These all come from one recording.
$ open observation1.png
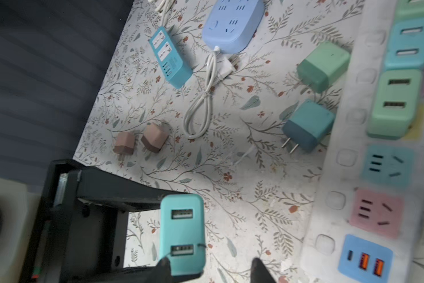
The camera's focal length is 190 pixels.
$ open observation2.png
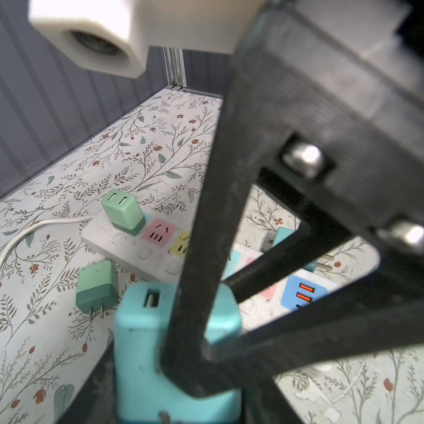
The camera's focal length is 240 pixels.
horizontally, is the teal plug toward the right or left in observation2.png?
left
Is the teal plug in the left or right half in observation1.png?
right
